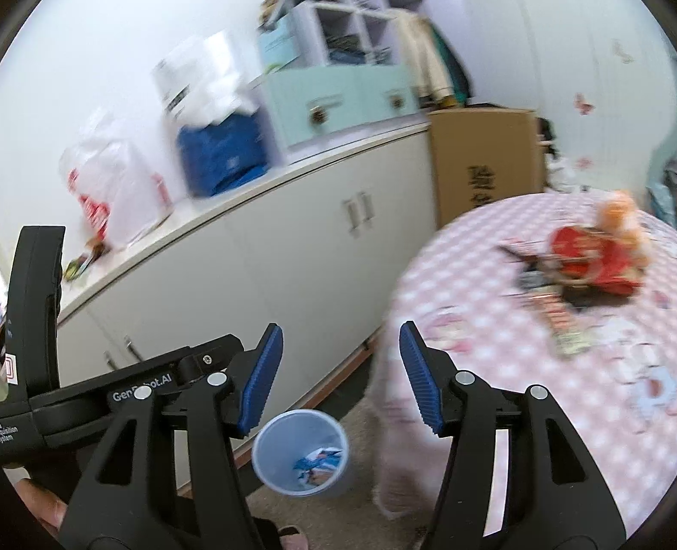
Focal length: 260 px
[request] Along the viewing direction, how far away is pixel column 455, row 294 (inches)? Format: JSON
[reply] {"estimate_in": 9.3}
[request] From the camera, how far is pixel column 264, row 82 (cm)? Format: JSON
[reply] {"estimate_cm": 57.5}
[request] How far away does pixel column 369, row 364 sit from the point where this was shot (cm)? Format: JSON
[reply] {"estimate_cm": 103.6}
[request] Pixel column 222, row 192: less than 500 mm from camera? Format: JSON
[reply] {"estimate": false}
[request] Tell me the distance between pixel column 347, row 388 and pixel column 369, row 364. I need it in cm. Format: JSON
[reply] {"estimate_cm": 13.9}
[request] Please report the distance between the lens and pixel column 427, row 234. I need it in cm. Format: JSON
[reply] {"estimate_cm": 117.2}
